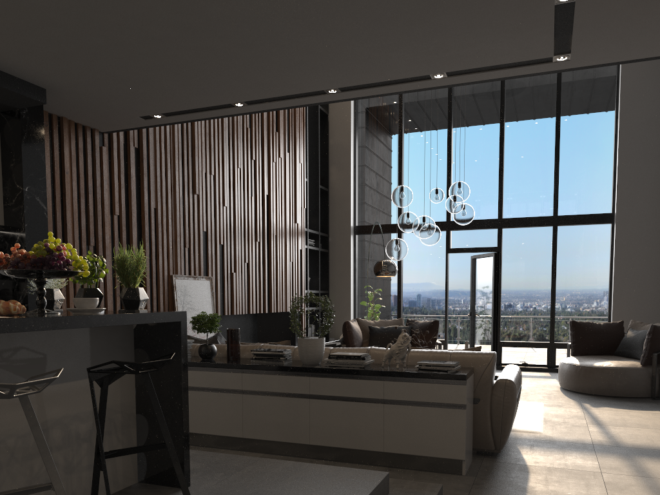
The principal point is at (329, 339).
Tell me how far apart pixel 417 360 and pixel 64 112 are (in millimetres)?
3326

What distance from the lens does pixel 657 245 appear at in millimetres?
8452

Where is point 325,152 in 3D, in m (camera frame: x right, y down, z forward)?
(-0.09, -3.38, 10.20)

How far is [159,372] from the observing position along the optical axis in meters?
2.90

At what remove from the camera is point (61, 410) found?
8.25ft

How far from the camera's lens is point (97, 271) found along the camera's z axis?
2.87 metres

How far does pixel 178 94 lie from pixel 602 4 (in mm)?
2689

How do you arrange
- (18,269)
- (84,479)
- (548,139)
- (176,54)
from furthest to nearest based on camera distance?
(548,139) > (176,54) > (84,479) > (18,269)

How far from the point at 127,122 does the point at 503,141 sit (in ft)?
21.9

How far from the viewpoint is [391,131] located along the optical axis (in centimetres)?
1005

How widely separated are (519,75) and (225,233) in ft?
13.0

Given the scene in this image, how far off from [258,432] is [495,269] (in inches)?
254

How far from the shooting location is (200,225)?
6.24 m

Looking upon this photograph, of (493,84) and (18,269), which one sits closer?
(18,269)

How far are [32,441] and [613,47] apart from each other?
12.0ft

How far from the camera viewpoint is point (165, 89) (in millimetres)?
3872

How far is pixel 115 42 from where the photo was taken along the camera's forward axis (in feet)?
10.4

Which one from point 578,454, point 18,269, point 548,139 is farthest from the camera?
point 548,139

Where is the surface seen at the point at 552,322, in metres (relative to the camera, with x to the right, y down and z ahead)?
(3.64, -0.27, 9.21)

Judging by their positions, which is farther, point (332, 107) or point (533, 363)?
point (332, 107)

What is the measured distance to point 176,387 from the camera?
287 centimetres

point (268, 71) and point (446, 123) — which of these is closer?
point (268, 71)

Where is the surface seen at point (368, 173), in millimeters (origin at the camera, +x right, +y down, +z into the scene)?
(709, -3011, 10255)
